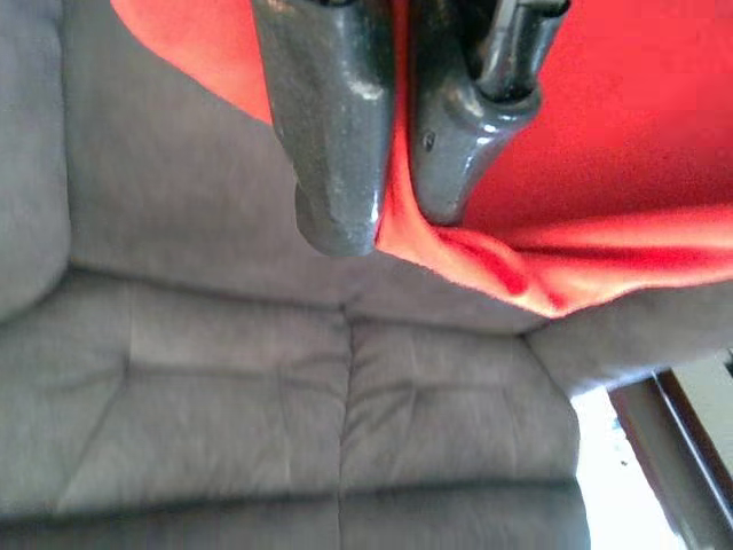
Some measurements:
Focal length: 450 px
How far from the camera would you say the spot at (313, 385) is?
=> 80.8 centimetres
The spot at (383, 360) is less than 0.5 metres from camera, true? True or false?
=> false
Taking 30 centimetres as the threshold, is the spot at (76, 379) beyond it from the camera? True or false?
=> true
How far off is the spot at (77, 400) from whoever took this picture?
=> 59.3 centimetres
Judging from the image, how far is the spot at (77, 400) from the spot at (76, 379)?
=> 2.7 centimetres
